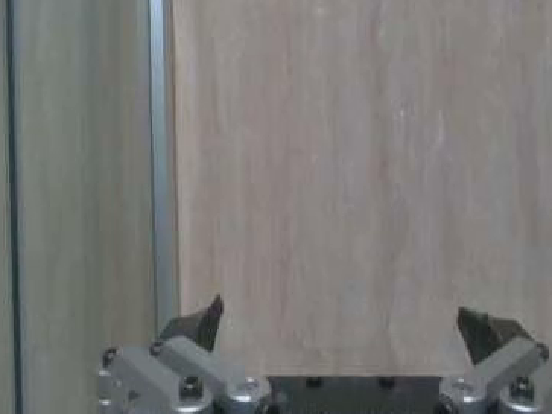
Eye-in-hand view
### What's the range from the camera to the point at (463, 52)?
About 81.0 centimetres.

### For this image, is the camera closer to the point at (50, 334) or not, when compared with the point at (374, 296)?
Yes.

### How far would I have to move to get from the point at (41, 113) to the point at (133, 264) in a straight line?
About 28.3 centimetres.

